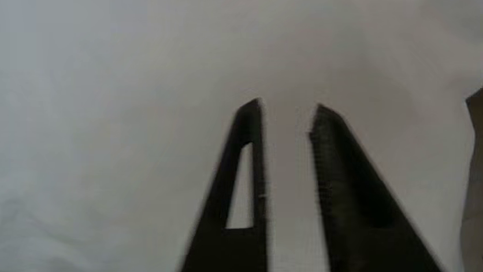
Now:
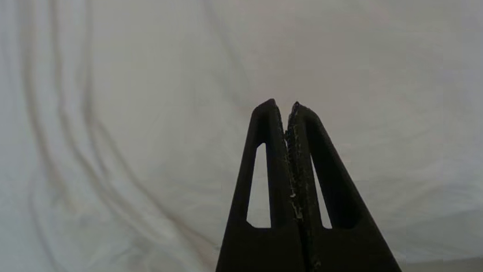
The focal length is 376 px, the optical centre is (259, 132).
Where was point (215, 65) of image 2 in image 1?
out of view
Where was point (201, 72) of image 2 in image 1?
out of view
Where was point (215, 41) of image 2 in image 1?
out of view
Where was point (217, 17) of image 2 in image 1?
out of view
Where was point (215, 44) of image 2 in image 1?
out of view
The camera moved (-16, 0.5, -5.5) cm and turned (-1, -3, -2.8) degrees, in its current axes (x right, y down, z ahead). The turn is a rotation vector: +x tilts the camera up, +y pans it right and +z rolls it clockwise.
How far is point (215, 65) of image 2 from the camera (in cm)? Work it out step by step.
In image 1: out of view, so can't triangulate
Estimated depth ≈ 25.2 cm
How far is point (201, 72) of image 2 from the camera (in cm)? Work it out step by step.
In image 1: out of view, so can't triangulate
Estimated depth ≈ 25.4 cm
